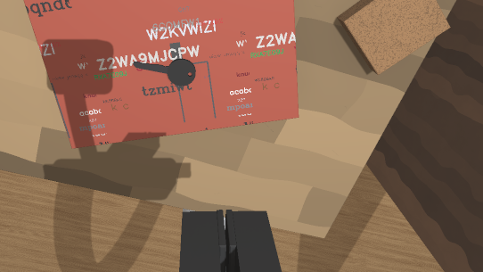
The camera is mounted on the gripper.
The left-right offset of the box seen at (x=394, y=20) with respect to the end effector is 7 in to the right.
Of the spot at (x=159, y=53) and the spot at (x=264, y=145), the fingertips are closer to the spot at (x=159, y=53).
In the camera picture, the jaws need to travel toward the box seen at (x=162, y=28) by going up.
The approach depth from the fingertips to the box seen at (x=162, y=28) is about 8 in.
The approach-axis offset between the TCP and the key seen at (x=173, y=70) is 8 in.
